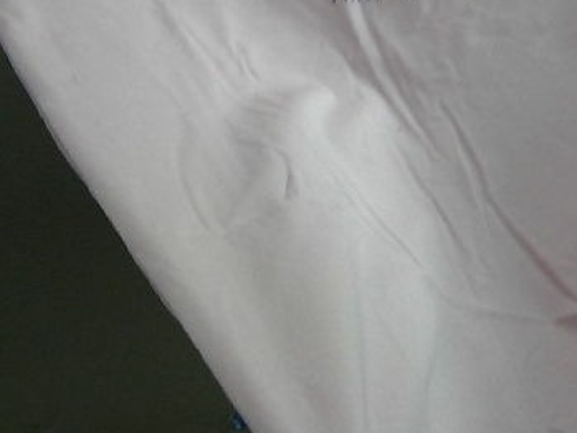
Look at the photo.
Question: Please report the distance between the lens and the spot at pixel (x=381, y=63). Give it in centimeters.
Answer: 40

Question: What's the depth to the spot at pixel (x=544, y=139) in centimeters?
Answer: 41

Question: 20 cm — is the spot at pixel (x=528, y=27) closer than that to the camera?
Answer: No.

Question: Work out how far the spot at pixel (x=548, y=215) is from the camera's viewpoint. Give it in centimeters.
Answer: 40

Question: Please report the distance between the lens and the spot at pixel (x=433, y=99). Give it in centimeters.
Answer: 40

